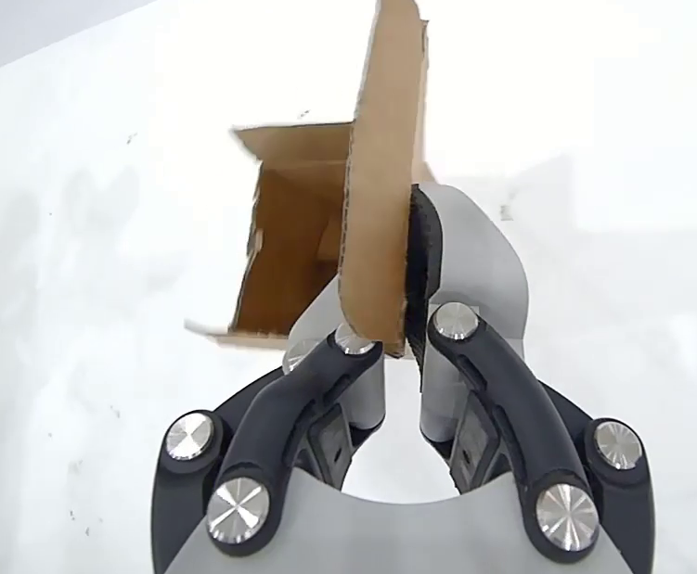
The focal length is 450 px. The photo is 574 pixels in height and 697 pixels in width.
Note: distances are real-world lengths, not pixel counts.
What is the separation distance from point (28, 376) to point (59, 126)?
22.6 centimetres

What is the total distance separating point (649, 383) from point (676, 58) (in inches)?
6.58

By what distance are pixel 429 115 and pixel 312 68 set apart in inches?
4.06

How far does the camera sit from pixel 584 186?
0.212 metres

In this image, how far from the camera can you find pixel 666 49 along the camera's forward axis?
190mm

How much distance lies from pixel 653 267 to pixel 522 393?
170mm

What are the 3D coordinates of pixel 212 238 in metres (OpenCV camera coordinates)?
(-0.099, -0.035, 0.340)

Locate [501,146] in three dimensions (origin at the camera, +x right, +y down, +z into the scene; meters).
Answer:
(0.084, -0.078, 0.236)

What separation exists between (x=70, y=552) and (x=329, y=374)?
402 mm

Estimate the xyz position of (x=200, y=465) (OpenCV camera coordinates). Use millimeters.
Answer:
(-22, 27, 78)

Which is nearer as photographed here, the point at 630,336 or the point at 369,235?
the point at 369,235

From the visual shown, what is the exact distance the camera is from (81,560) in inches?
14.91

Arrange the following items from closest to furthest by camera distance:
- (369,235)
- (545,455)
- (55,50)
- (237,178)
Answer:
(545,455)
(369,235)
(237,178)
(55,50)

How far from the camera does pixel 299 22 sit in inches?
12.42

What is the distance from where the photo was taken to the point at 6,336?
45.1 centimetres

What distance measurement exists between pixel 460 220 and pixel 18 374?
0.459 meters

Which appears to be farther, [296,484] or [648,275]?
[648,275]

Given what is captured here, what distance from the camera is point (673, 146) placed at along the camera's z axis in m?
0.189

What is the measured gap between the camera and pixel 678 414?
190 mm

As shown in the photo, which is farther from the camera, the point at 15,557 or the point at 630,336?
the point at 15,557

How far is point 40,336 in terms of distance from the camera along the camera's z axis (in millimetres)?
426

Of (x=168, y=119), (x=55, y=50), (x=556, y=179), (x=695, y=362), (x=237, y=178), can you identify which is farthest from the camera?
(x=55, y=50)

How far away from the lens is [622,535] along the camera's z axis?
61mm
